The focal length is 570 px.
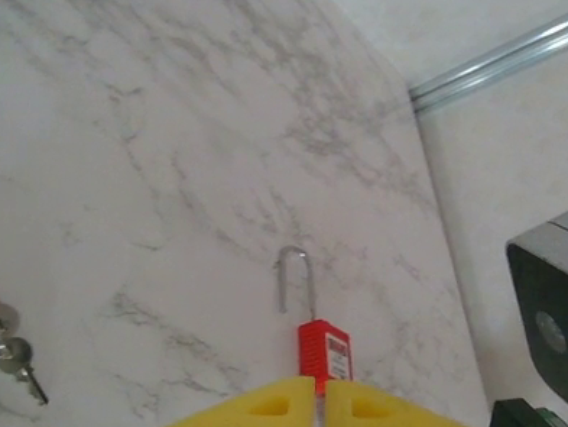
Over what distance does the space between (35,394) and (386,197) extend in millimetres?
469

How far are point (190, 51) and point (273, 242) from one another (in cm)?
14.6

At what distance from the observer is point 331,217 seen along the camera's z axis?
1.642ft

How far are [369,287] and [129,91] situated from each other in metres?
0.28

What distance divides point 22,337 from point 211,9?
0.31 m

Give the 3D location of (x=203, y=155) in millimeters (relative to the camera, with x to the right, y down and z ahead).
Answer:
(-52, -37, 373)

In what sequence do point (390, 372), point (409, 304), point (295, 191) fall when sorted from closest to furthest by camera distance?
point (295, 191) < point (390, 372) < point (409, 304)

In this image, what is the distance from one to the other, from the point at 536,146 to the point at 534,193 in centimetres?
6.9

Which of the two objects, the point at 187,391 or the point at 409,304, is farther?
the point at 409,304

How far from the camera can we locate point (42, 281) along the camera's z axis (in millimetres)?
245

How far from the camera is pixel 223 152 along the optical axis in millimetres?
394

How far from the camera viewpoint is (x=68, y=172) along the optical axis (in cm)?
27.8

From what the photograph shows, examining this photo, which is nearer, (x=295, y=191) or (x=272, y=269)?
(x=272, y=269)

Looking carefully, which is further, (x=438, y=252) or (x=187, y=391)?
(x=438, y=252)

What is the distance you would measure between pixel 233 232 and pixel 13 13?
171 mm

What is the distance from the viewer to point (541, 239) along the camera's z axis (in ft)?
0.37

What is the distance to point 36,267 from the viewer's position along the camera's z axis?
0.25m

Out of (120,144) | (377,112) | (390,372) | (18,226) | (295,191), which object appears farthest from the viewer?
(377,112)

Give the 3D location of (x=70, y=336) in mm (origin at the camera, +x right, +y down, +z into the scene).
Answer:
(-92, 53, 247)

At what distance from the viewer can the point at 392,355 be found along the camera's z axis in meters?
0.51

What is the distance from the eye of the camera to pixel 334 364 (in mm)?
375

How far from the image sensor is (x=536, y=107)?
80.5 cm

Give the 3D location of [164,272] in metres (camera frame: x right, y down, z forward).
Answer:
(-0.064, 0.032, 0.307)
